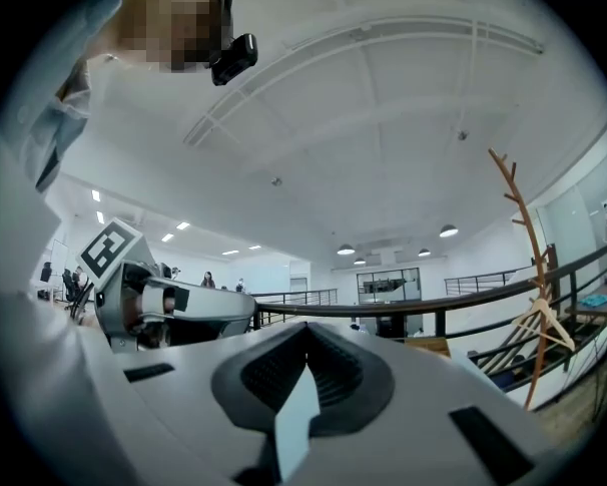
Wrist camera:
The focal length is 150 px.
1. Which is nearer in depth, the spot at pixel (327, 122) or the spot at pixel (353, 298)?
spot at pixel (327, 122)
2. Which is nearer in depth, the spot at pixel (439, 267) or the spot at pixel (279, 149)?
spot at pixel (279, 149)
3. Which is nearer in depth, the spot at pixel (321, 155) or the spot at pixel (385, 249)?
spot at pixel (321, 155)
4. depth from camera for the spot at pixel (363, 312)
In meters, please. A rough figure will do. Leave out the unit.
0.9
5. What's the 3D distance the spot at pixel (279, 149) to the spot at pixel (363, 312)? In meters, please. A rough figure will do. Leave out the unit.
2.9
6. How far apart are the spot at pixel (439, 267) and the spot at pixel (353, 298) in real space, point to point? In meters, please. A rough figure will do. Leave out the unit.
4.3
